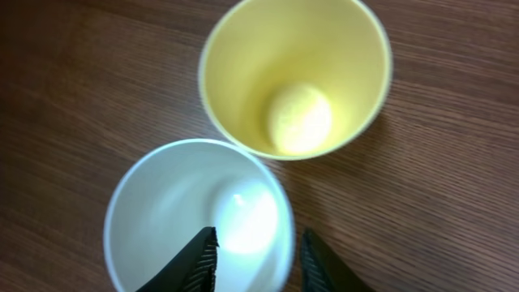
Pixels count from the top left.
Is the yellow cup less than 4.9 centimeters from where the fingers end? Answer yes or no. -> no
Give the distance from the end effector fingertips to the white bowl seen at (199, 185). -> 7.6 centimeters away.
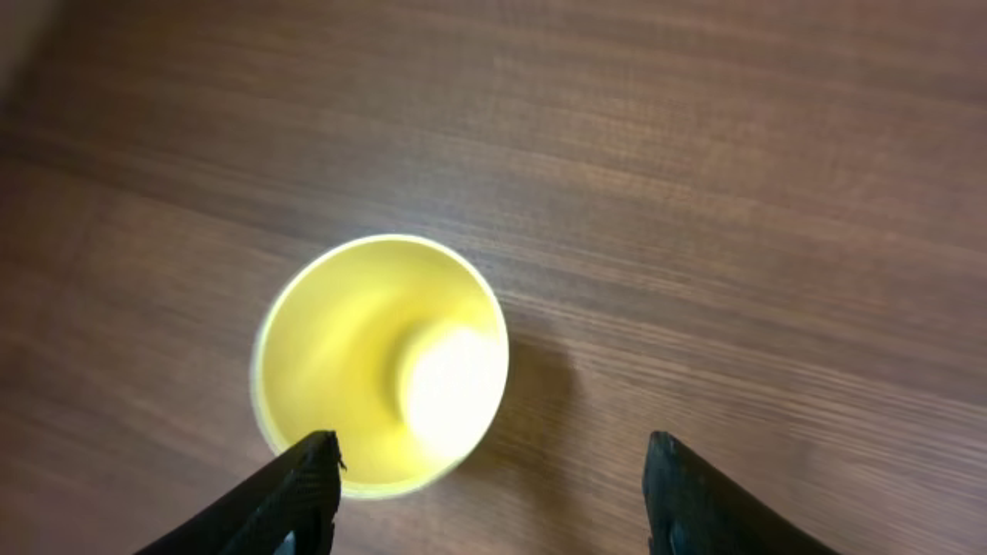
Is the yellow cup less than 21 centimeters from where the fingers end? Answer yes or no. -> yes
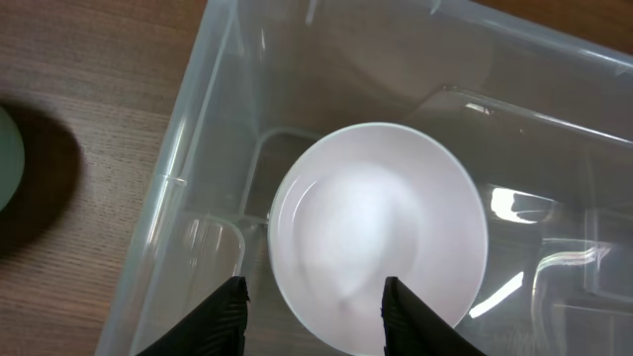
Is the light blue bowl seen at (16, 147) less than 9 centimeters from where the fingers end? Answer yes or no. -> no
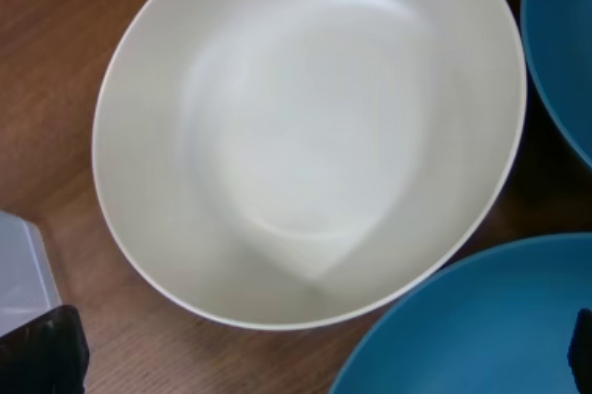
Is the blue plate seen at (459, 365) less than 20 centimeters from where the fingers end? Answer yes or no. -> yes
